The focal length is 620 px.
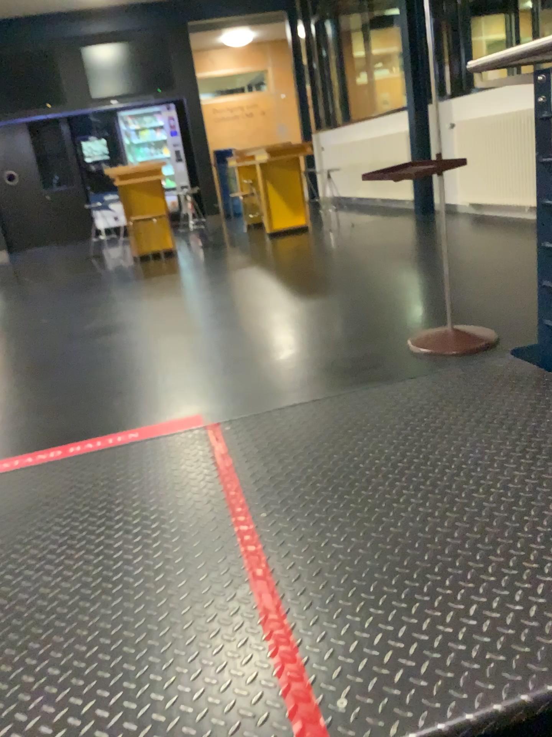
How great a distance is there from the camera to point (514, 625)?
103cm

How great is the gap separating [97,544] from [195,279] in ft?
11.2

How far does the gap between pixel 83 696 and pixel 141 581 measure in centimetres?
29

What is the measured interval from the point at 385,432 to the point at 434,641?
2.71ft

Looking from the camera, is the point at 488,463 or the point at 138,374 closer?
the point at 488,463

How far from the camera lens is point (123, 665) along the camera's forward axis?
108cm

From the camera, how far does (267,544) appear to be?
4.47 feet

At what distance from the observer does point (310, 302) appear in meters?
3.46

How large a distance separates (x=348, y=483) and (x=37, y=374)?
1900mm

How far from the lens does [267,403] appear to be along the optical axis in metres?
2.14

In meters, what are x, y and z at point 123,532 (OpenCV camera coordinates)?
(-0.37, 0.42, 1.49)

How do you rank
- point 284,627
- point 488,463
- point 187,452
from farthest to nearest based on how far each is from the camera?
1. point 187,452
2. point 488,463
3. point 284,627

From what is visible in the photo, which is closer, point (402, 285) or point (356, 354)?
point (356, 354)

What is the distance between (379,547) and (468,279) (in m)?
2.33

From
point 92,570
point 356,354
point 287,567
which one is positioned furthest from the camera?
point 356,354

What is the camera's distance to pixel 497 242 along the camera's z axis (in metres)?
4.04

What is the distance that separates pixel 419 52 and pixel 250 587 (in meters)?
1.92

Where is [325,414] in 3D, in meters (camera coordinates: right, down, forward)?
(0.16, 0.17, 1.98)

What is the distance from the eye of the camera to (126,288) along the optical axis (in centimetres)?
481

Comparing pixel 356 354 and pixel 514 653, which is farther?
pixel 356 354

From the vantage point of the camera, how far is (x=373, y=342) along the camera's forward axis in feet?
8.57

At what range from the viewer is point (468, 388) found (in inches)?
78.6

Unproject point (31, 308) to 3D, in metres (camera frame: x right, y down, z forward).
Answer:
(-1.80, -0.39, 4.57)
